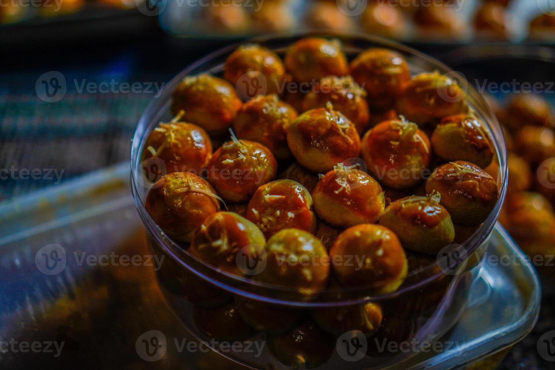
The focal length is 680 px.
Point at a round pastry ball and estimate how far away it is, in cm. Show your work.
Position in the image: (369, 258)
Edges: (333, 243), (406, 274)
Apparent size = sqrt((406 - 333)**2 + (274 - 243)**2) = 79 px
Actual size ~ 2.5 cm
Distance = focal length * actual size / apparent size = 680 * 2.5 / 79 = 21.5 cm
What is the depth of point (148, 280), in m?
0.27
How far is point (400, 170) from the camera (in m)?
0.24
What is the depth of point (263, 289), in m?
0.21
